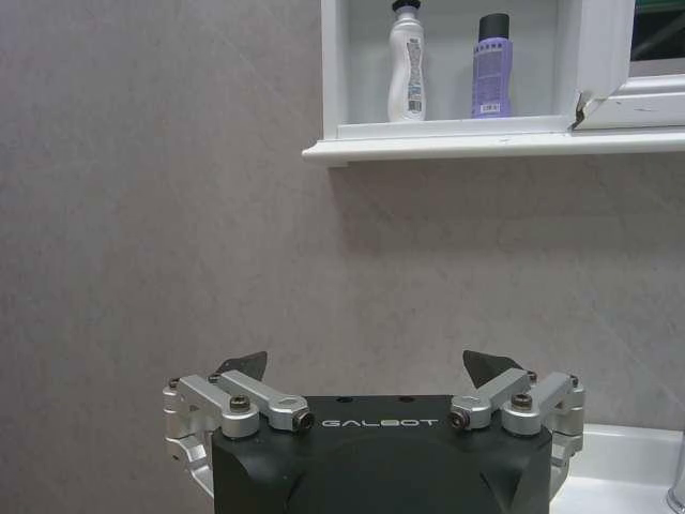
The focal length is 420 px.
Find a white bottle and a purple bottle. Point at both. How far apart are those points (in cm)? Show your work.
White bottle: pixel (406, 60), depth: about 48.9 cm
Purple bottle: pixel (492, 64), depth: about 47.1 cm
Offset in the image plane: about 9.6 cm
Depth offset = 48.9 - 47.1 = 1.8 cm
Distance = sqrt(offset in the image plane^2 + depth offset^2) = sqrt(9.6^2 + 1.8^2) = 9.8 cm
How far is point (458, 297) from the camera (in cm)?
58.8
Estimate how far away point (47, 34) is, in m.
0.646
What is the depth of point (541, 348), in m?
0.576
